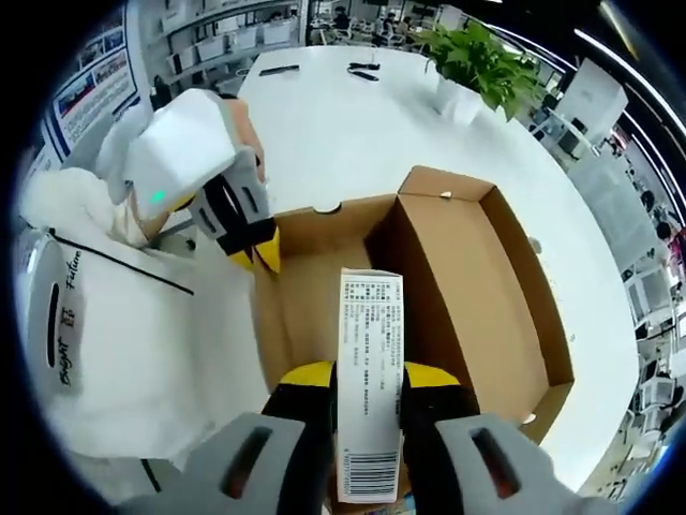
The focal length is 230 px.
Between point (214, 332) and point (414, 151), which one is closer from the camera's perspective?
point (214, 332)

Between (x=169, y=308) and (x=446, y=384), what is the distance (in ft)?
0.73

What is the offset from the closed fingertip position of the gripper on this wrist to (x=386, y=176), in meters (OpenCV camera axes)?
(0.015, -0.147, 0.102)

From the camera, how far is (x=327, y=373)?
9.1cm

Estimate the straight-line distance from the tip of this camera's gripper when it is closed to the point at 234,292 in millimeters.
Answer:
126

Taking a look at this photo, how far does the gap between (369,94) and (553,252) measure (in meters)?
0.38

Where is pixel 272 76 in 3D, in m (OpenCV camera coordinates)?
(-0.184, -0.384, 0.323)

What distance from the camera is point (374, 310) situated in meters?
0.10

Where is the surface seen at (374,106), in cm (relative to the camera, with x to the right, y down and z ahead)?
(2.0, -24.0, 29.1)

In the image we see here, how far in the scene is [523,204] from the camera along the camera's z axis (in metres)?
0.25

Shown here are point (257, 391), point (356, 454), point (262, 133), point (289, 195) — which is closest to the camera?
point (356, 454)

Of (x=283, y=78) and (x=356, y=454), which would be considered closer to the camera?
(x=356, y=454)

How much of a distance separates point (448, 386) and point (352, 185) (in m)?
0.20

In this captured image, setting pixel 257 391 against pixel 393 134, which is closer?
pixel 257 391

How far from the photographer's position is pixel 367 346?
0.311ft

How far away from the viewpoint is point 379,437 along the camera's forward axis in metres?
0.08

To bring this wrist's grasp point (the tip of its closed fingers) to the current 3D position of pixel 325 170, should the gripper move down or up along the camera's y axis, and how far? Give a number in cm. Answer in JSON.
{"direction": "up", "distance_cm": 15.2}

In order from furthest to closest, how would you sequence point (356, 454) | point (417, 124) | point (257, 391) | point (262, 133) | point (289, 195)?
point (417, 124)
point (262, 133)
point (289, 195)
point (257, 391)
point (356, 454)

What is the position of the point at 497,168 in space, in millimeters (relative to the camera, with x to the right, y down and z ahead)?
(204, -138, 273)

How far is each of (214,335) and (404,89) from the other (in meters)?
0.48

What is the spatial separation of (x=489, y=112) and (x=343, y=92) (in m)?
0.33

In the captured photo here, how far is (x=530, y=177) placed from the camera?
0.935 ft

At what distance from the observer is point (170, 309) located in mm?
148

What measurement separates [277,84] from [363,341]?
1.495ft

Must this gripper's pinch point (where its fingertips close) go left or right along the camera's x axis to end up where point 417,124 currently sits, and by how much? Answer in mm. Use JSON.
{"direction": "right", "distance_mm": 72}

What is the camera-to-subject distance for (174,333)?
0.462ft

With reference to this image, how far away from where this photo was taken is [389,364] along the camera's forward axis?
0.09 meters
